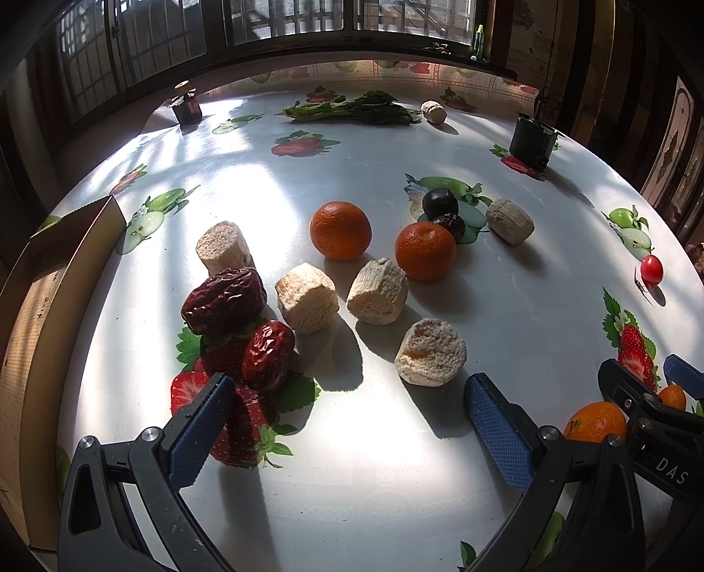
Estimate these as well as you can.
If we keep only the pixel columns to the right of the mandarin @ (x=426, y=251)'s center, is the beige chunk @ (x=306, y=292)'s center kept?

no

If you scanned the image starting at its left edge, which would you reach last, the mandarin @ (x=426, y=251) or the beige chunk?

the mandarin

